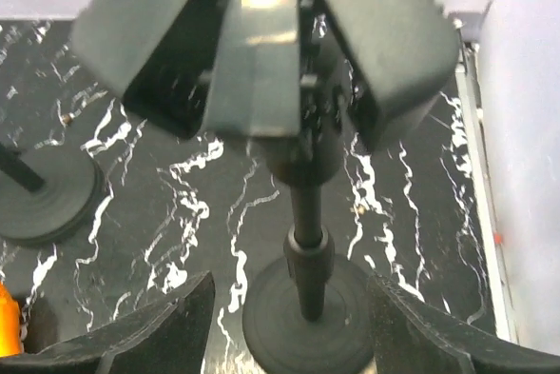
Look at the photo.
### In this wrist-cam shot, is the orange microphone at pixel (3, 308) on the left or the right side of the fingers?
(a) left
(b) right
a

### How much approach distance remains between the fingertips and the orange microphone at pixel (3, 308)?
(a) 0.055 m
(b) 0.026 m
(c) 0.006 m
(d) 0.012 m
a

